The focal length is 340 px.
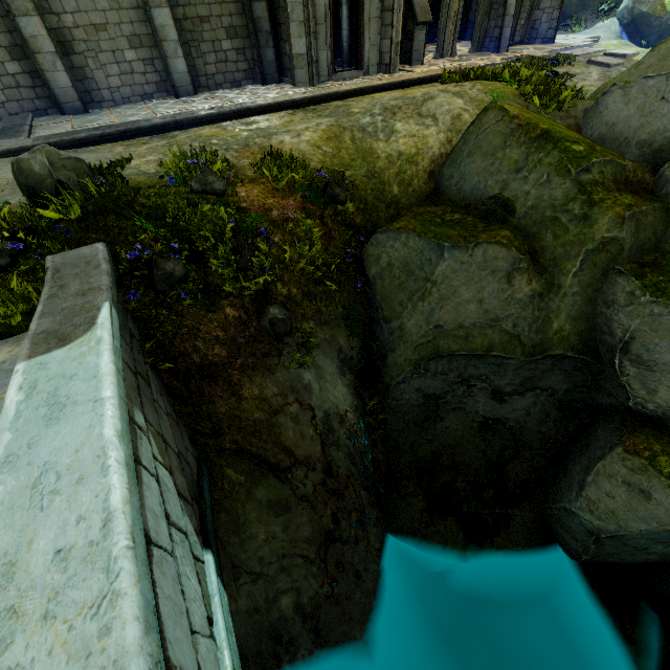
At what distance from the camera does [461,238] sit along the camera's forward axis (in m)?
6.52

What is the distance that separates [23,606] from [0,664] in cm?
18

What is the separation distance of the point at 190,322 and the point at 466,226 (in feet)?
19.3

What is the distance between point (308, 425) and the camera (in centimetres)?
692

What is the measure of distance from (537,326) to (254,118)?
9399 mm

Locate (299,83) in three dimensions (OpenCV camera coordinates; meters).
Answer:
(-1.24, -8.91, 11.85)

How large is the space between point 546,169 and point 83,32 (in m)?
13.5

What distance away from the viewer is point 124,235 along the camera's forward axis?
17.5ft

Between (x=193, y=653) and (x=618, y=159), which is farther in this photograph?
(x=618, y=159)

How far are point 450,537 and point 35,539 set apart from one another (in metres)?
9.36

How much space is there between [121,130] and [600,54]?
20.2 m

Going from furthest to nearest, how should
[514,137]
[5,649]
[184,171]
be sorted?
[514,137] > [184,171] > [5,649]

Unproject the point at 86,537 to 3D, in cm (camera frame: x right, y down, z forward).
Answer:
(-122, 99, 164)

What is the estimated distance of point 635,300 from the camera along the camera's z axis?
5.62 meters

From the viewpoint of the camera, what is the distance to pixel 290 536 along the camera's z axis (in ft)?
22.5

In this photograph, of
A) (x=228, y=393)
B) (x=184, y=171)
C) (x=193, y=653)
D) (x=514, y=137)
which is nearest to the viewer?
(x=193, y=653)

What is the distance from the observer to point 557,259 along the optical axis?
254 inches

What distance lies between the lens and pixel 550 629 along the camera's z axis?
8875mm

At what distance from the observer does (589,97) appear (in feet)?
32.1

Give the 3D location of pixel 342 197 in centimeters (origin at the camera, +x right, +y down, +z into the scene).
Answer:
(19, -324, 789)

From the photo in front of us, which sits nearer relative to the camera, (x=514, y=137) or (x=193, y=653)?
(x=193, y=653)

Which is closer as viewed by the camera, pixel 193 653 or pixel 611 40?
pixel 193 653

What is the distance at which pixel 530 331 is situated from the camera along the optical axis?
22.5 ft
